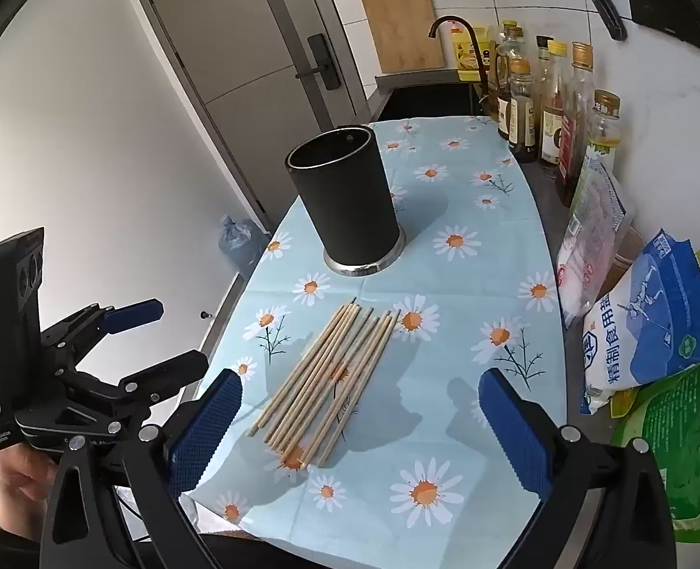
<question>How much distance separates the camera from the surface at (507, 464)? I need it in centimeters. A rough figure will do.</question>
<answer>20 cm.</answer>
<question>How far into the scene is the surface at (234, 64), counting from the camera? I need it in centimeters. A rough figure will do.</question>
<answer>106 cm.</answer>
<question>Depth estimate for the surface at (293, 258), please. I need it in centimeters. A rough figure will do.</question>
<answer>46 cm.</answer>
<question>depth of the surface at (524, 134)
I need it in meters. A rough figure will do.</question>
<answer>0.41 m.</answer>
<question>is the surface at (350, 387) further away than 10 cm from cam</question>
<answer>Yes.</answer>
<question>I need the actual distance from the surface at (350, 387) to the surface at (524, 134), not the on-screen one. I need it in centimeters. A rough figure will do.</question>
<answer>51 cm.</answer>
